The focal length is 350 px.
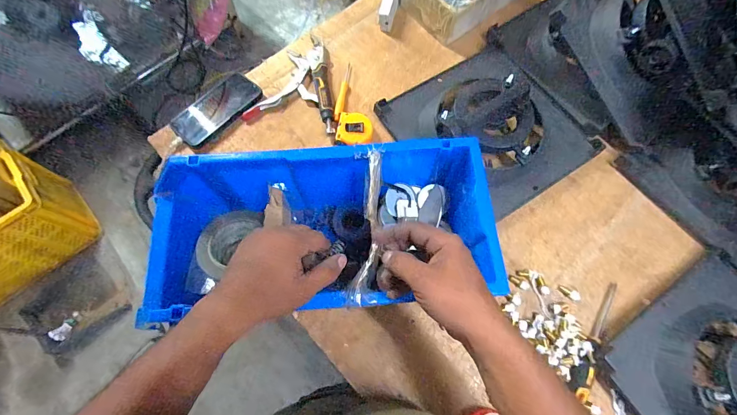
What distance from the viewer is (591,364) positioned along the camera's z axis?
49.8 centimetres

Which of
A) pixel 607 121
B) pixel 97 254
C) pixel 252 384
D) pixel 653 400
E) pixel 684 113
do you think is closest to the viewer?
pixel 653 400

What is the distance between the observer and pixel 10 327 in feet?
3.996

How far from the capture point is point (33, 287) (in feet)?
4.103

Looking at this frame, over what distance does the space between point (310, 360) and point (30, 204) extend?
3.443 feet

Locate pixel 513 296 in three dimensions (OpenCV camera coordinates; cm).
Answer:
(22.7, 14.0, 55.1)

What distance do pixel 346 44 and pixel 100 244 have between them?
1.352 meters

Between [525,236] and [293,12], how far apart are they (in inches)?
69.26

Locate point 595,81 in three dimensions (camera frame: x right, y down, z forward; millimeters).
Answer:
(392, -218, 605)

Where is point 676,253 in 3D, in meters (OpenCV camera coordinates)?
(0.500, 0.075, 0.570)

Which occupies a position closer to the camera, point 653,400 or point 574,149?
point 653,400

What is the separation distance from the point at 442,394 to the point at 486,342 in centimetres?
28.6

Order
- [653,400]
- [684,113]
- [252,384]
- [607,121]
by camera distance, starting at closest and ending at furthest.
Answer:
[653,400]
[684,113]
[607,121]
[252,384]

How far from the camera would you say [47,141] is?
129.3cm

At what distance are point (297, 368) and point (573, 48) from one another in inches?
49.07

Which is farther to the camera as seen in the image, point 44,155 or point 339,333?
point 44,155

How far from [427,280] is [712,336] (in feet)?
1.771

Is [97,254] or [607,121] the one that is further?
[97,254]

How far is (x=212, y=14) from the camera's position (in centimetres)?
142.1

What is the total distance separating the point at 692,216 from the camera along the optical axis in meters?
0.598

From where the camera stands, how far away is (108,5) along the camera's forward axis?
4.412ft

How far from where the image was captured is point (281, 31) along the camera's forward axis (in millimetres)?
1765

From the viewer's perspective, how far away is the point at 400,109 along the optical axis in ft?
2.157
